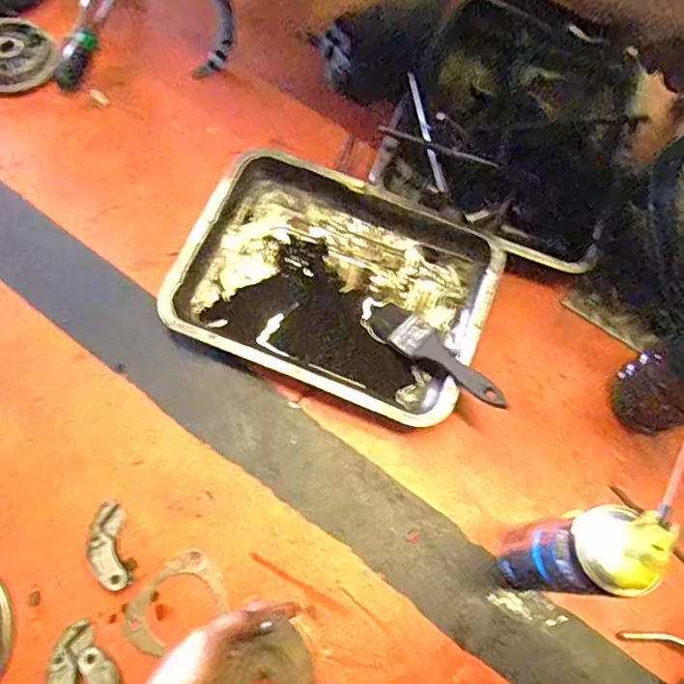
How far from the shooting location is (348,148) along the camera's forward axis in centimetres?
72.2

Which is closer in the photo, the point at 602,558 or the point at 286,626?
the point at 602,558

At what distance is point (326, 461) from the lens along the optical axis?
62.3 centimetres

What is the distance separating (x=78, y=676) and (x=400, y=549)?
1.064ft

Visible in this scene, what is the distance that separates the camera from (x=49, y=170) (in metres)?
0.74

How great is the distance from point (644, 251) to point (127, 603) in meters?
0.70

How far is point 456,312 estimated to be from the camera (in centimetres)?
66.9

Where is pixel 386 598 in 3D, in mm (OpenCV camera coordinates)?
(45, 260, 576)

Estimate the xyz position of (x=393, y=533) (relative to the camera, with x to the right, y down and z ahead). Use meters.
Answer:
(0.054, 0.202, 0.598)

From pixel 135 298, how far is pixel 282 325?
211 millimetres

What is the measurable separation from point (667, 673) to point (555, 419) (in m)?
0.26

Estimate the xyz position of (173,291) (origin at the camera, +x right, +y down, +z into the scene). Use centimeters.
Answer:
(-19.2, -5.8, 64.9)

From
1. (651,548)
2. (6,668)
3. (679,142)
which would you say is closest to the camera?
(651,548)

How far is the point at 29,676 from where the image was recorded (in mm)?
541

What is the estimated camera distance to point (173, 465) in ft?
2.01

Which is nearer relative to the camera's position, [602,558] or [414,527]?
[602,558]

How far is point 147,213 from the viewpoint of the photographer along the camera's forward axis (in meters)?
0.73

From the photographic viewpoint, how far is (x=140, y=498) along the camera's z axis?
600 millimetres

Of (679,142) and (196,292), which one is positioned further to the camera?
(679,142)

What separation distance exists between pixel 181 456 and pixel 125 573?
0.12 meters

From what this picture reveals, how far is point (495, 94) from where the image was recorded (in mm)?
736

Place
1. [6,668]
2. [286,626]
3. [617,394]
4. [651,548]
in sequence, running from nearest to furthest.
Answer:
[651,548] < [286,626] < [6,668] < [617,394]

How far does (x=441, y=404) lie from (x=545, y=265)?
0.699 ft
